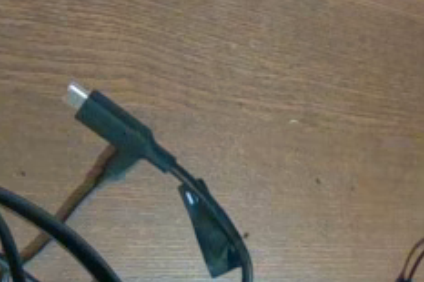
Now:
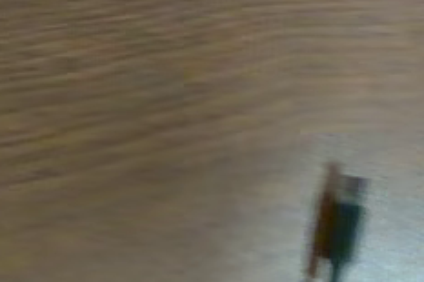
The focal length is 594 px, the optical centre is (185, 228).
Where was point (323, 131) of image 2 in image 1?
[145, 108]
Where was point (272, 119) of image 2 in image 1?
[114, 88]
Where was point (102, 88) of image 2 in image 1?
[11, 32]
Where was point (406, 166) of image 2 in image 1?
[196, 149]
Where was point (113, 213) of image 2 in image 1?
out of view
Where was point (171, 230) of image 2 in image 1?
[33, 134]
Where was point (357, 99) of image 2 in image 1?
[172, 95]
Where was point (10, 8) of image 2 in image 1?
out of view
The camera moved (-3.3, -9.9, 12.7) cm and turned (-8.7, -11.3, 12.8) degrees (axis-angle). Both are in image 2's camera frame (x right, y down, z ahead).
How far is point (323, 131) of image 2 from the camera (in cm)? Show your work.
Same point in image 1: (145, 108)
Lens distortion: small
Without the rotation = (145, 108) rotated by (8.7, 11.3, -12.8) degrees = (225, 10)
Parallax in y = 10 − 131 = -121 px
Pixels from centre = 10 − 228 = -218 px
Depth = (focal length × move down − pixels from centre × move ahead) / parallax = (594 × (-9.9) − (-218) × 12.7) / (-121) = (-5880.6 − (-2768.6)) / (-121) = -3112 / (-121) = 25.7 cm
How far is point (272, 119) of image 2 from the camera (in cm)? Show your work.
Same point in image 1: (114, 88)
Lens distortion: small
Without the rotation = (114, 88) rotated by (8.7, 11.3, -12.8) degrees = (190, -2)
Parallax in y = -2 − 119 = -121 px
Pixels from centre = -2 − 228 = -230 px
Depth = (focal length × move down − pixels from centre × move ahead) / parallax = (594 × (-9.9) − (-230) × 12.7) / (-121) = (-5880.6 − (-2921)) / (-121) = -2959.6 / (-121) = 24.5 cm
